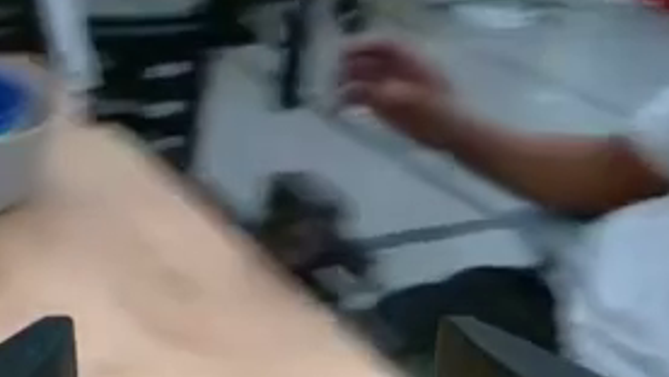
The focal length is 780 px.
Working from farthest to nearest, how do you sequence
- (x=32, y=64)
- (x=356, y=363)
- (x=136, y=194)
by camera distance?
(x=32, y=64)
(x=136, y=194)
(x=356, y=363)

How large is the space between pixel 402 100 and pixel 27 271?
1.076 feet

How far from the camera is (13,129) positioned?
1.479 feet

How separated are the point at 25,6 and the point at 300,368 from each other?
0.500 m

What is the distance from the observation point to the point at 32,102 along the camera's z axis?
472mm

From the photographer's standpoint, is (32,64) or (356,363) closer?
(356,363)

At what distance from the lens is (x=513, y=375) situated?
3.52 inches

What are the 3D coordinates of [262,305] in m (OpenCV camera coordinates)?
(-0.042, 0.067, 0.445)

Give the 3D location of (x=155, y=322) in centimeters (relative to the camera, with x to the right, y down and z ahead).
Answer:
(-9.5, 7.1, 40.3)

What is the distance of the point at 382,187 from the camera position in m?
2.792

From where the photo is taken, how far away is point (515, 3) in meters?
5.140

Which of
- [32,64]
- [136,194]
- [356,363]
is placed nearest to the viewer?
[356,363]

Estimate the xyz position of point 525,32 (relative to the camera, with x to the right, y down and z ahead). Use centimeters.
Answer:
(109.1, -91.1, 492.4)

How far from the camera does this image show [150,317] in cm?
40.5

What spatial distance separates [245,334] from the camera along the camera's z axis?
0.414 m

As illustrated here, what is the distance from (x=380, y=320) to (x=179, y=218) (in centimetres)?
15.3

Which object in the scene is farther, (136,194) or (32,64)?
(32,64)

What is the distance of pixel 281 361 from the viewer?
1.319 ft

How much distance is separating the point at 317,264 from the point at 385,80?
8.50 inches

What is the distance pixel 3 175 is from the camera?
438 millimetres

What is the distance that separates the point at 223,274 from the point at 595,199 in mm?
323

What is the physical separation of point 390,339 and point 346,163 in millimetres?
2478
